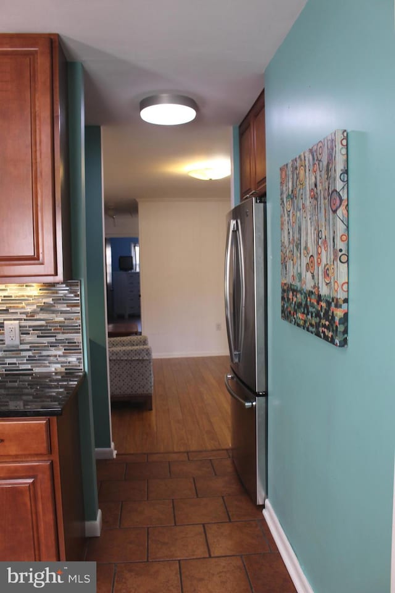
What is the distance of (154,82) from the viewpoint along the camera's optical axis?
253 cm

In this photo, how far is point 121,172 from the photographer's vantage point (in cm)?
482

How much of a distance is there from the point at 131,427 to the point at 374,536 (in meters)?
3.07

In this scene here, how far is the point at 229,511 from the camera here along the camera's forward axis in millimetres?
2689

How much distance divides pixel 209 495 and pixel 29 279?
68.5 inches

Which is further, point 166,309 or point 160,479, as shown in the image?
point 166,309

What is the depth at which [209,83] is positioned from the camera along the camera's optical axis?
256 centimetres

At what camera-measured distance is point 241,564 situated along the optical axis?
222cm

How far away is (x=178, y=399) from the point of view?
5000 mm

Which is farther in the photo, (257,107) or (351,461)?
(257,107)

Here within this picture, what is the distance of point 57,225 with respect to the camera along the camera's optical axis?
6.86ft

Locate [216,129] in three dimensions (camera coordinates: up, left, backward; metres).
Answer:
(1.24, -0.14, -3.43)

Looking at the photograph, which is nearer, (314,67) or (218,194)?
(314,67)

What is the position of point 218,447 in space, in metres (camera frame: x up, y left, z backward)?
(-1.18, -0.16, -3.63)

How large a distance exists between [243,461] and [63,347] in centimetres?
136

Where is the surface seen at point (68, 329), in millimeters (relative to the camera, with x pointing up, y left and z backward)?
(-169, 660, -2373)

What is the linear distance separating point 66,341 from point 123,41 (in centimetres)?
144

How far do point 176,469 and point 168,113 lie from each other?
2.37 metres

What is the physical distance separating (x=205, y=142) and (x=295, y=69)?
1.91 metres

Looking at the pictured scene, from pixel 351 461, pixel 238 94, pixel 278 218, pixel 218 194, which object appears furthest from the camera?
pixel 218 194

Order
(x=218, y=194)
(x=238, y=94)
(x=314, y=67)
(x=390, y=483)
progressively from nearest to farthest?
(x=390, y=483) < (x=314, y=67) < (x=238, y=94) < (x=218, y=194)

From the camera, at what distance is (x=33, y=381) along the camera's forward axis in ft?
7.39

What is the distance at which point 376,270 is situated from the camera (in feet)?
4.22
